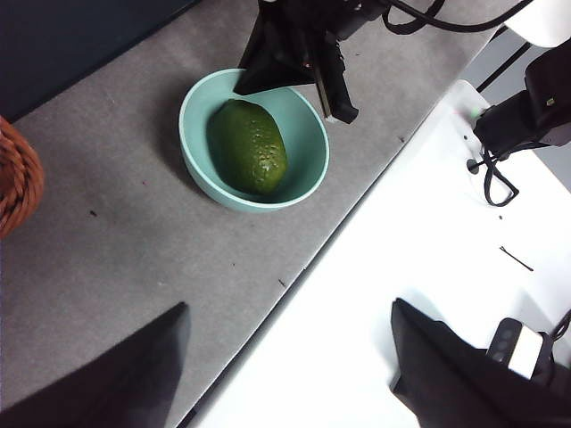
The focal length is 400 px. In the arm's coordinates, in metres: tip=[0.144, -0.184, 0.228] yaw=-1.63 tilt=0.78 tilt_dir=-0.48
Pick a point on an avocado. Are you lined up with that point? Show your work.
Avocado: pixel (248, 145)
Where the gripper would land if it went straight down: (190, 340)
Error right in the picture ≈ 0.026 m
Error up in the picture ≈ 0.145 m
Picture right, in the arm's axes = (cos(yaw), sin(yaw)) = (cos(-1.63), sin(-1.63)) = (-0.059, -0.998)
Picture up, in the arm's axes = (-sin(yaw), cos(yaw)) = (0.998, -0.059)
Move = error right · picture right + error up · picture up = 0.026 · (-0.059, -0.998) + 0.145 · (0.998, -0.059) = (0.143, -0.035) m
Target = tip + move = (0.144, -0.184) + (0.143, -0.035) = (0.287, -0.219) m
Distance to move = √(0.143² + (-0.035)²) = 0.147 m
Lined up (within 0.02 m)? 0.147 ≥ 0.02, so no
